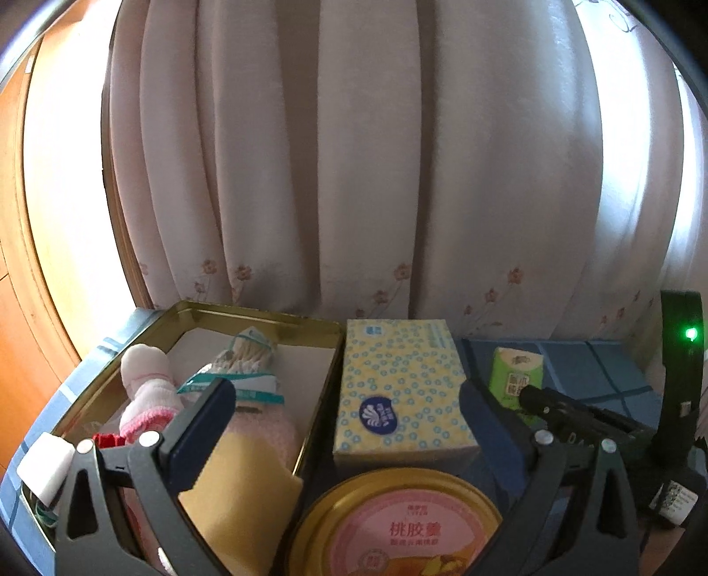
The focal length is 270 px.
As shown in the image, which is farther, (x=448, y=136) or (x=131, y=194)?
(x=131, y=194)

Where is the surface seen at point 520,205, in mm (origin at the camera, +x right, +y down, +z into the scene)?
(162, -91, 202)

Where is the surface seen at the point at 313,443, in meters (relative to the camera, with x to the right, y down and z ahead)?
(-0.019, 0.081, 0.140)

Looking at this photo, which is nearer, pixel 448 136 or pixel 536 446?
pixel 536 446

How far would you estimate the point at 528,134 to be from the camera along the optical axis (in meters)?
0.161

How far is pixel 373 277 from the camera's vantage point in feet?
0.881

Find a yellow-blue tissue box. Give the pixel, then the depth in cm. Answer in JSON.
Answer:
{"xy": [401, 390], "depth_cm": 16.6}

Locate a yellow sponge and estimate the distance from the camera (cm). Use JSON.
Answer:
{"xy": [241, 501], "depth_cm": 7.4}

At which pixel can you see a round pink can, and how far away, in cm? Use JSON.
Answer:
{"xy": [398, 527], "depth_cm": 9.2}

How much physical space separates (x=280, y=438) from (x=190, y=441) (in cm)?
9.0

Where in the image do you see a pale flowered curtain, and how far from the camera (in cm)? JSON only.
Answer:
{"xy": [354, 155], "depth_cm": 19.9}

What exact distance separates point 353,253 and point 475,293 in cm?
13.8

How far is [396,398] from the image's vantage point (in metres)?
0.161

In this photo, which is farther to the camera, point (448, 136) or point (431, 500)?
point (448, 136)

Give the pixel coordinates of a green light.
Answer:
[690,332]

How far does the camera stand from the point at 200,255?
0.270 m

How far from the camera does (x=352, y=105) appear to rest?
172mm

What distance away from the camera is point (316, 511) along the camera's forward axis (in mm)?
104

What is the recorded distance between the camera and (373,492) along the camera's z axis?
0.109 m

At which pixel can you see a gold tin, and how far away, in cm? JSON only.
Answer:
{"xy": [266, 319], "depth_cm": 26.0}

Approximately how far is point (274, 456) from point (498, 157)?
263 millimetres

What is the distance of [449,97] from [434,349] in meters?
0.209

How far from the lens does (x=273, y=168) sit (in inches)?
8.28
